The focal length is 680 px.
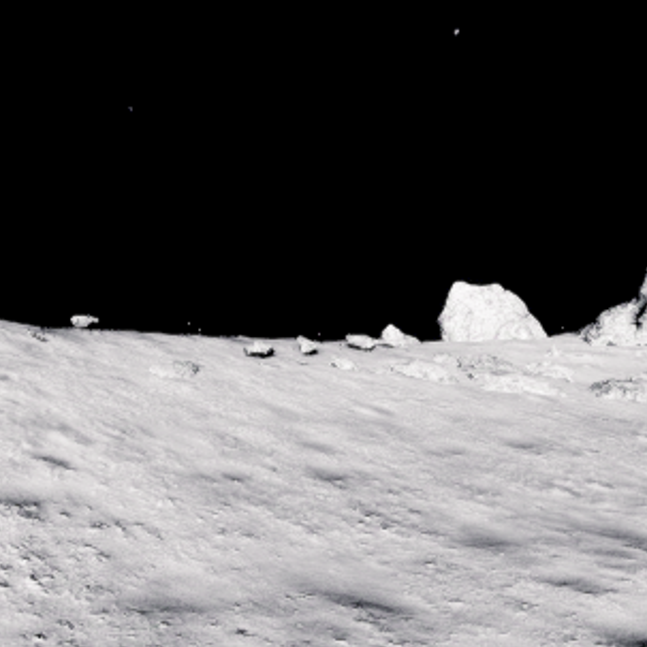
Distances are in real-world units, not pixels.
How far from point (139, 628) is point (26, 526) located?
1948 millimetres

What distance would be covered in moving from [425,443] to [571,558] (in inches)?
149

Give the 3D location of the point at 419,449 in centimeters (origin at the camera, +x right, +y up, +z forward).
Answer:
(144, -206, 1112)

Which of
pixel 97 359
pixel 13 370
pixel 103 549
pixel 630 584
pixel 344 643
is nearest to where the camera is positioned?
pixel 344 643

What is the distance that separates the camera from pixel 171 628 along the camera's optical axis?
204 inches

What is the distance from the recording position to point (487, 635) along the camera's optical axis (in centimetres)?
591

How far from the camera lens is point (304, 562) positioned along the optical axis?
693 centimetres

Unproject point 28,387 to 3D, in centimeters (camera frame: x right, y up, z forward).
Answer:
(-470, -106, 1025)

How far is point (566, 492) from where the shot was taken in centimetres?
1037

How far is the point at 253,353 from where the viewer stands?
52.4ft

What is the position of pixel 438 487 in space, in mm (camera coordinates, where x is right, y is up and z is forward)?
(1518, -2323, 9698)

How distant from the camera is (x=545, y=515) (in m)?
9.36

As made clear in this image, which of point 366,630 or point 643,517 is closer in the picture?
point 366,630

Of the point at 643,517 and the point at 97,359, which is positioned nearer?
the point at 643,517

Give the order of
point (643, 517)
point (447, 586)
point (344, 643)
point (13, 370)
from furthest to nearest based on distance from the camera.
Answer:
point (13, 370)
point (643, 517)
point (447, 586)
point (344, 643)

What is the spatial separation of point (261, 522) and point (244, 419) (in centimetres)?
360

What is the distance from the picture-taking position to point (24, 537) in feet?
20.1

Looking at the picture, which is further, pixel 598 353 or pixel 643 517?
pixel 598 353

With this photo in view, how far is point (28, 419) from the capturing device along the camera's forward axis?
29.2 ft

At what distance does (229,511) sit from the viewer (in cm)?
766

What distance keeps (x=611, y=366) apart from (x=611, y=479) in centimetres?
769

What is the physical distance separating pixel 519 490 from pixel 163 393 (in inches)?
231

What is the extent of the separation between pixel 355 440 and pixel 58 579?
6.05 meters
